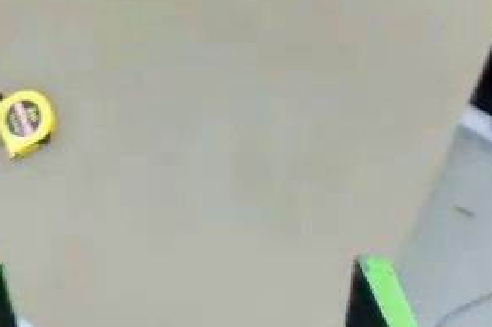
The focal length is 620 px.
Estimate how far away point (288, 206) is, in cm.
58.8
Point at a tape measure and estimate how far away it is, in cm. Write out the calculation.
Position in the image: (23, 124)
Edge pixels: (15, 90), (34, 149)
Apparent size = √((34 − 15)² + (149 − 90)²) = 62 px
Real size ≈ 6.4 cm
Distance from the camera = focal length × real size ÷ apparent size = 620 × 6.4 ÷ 62 = 64.0 cm
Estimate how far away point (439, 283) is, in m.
1.420
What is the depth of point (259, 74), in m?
0.637
